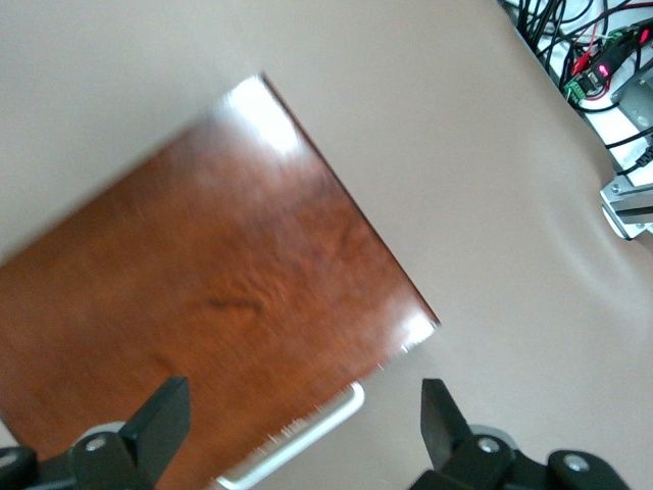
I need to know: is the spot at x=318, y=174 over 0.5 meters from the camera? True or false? False
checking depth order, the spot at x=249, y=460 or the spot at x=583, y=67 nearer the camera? spot at x=249, y=460
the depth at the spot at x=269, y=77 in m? 0.537
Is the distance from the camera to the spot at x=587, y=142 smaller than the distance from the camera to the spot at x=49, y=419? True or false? False
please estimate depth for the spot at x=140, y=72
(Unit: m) 0.536
